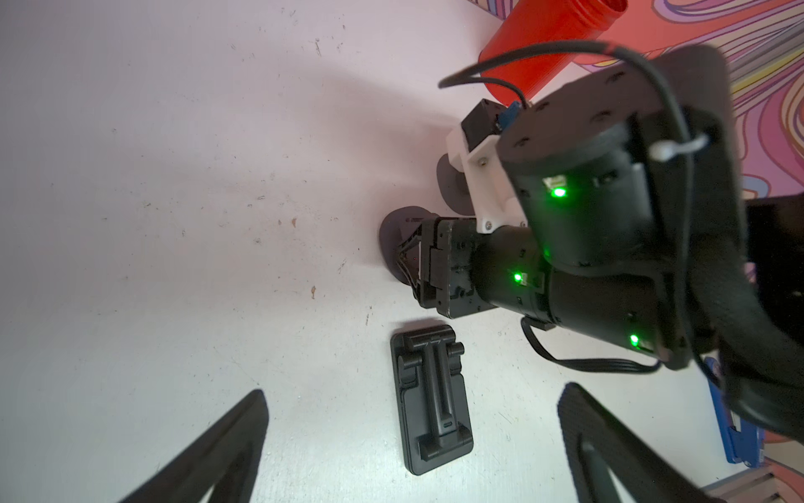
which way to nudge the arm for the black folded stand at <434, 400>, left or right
My answer: right.

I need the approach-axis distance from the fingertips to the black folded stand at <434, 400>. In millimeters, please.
About 106 mm, forward only.

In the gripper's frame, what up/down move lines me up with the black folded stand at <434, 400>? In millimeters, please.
It's 143 mm down.

